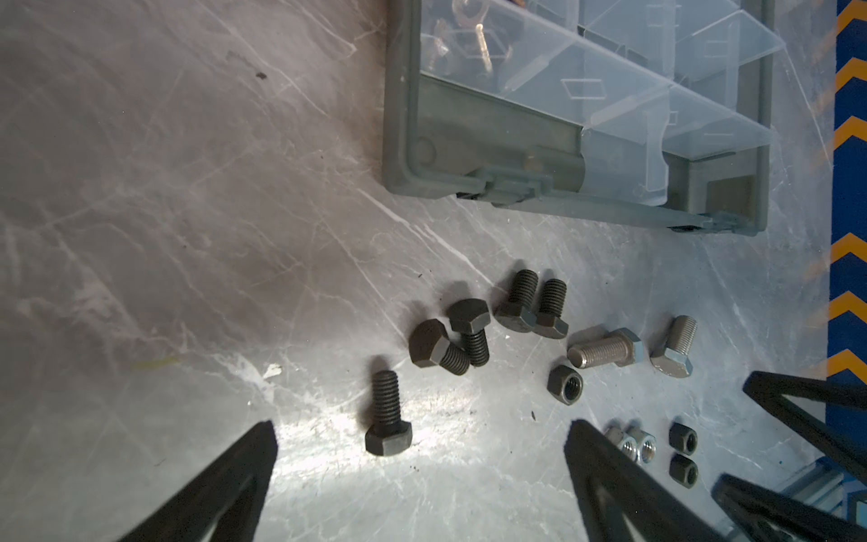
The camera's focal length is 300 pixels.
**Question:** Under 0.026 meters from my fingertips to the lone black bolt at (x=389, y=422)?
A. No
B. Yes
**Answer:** A

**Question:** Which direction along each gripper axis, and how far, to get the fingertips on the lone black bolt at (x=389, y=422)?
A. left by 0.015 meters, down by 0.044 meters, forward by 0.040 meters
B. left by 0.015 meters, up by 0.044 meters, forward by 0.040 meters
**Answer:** A

